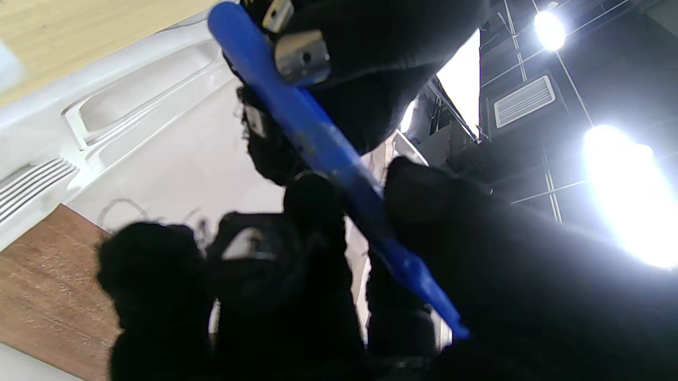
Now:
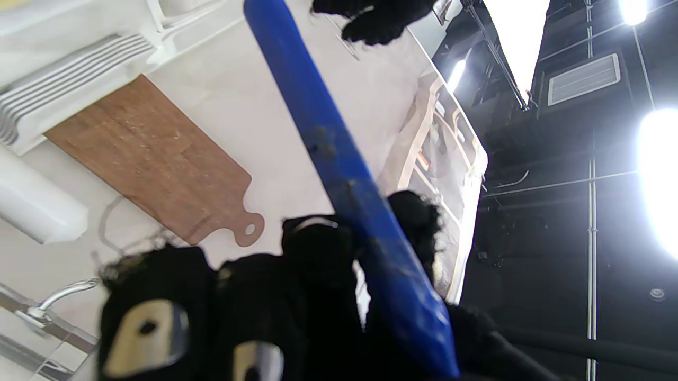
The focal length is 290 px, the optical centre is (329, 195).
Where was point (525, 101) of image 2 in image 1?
[475, 135]
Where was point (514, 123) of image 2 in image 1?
[470, 147]
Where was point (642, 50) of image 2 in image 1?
[568, 70]
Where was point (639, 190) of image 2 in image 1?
[595, 196]
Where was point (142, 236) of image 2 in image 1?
out of view
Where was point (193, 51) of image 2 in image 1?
[123, 162]
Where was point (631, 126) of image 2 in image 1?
[574, 138]
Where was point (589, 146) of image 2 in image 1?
[542, 160]
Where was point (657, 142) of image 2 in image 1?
[601, 153]
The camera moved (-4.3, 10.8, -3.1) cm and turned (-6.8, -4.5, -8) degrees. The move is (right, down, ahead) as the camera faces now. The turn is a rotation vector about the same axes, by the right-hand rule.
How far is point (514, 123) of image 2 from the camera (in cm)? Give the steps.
Same point in image 1: (470, 147)
Lens distortion: small
With the camera's turn undone = (470, 147) rotated by (6.8, 4.5, 8) degrees = (511, 131)
Disparity in y = 131 − 123 = 8 px, too small to triangulate
Depth ≈ 324.4 cm
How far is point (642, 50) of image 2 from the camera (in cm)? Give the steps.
Same point in image 1: (568, 70)
Lens distortion: too large to triangulate
Depth ≈ 288.1 cm
